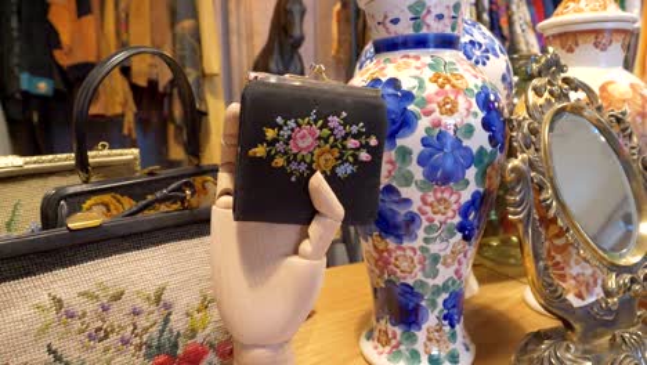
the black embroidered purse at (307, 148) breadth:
0.110 metres
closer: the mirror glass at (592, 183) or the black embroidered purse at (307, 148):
the black embroidered purse
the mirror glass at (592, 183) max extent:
0.143 metres
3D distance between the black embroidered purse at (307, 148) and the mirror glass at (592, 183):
0.319 metres
